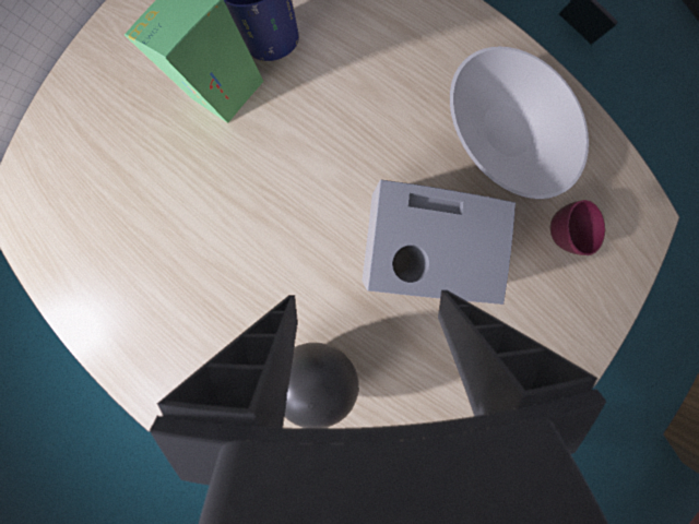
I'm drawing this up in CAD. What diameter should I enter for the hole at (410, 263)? 2.4 cm
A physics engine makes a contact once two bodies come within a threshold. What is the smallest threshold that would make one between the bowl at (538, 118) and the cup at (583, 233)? 1.5 cm
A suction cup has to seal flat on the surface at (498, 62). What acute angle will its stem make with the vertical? 43 degrees
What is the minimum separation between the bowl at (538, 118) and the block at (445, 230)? 1.4 cm
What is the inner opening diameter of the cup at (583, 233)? 4.5 cm
